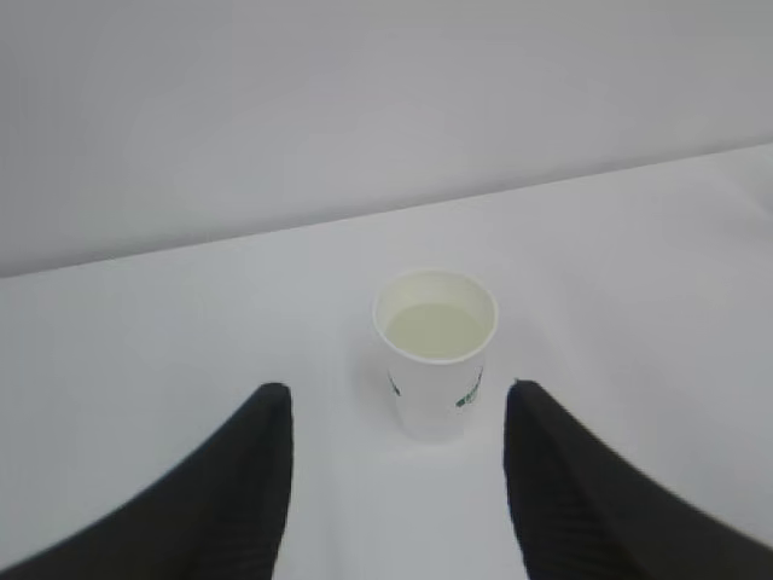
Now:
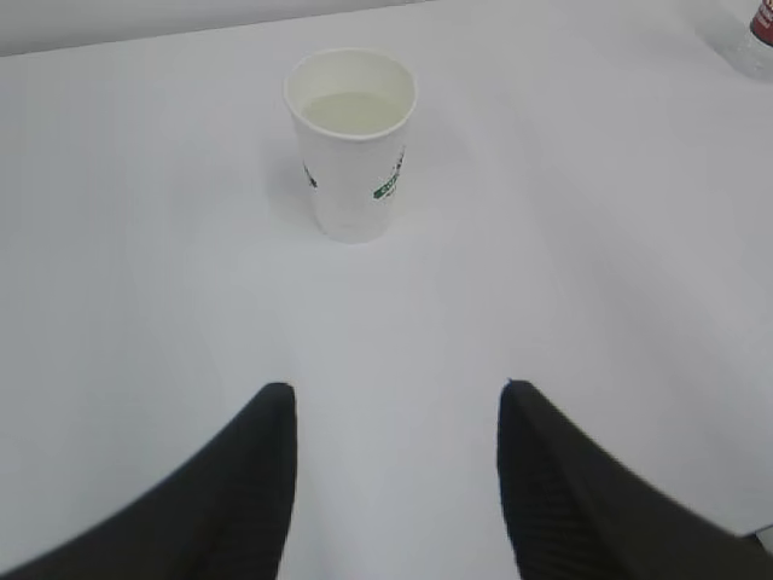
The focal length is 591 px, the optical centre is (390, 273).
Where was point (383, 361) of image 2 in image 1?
out of view
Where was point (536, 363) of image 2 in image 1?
out of view
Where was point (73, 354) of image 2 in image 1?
out of view
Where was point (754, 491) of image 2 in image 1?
out of view
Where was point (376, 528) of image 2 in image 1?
out of view
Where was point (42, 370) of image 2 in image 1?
out of view
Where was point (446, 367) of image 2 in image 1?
out of view
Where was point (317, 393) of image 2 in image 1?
out of view
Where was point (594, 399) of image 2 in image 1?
out of view
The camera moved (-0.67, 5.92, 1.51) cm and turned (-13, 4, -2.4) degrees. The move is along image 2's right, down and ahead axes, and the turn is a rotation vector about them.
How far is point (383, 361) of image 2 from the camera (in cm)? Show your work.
Same point in image 1: out of view, so can't triangulate
Estimated depth ≈ 34.8 cm
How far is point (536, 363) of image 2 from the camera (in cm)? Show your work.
Same point in image 1: out of view, so can't triangulate
Estimated depth ≈ 35.5 cm
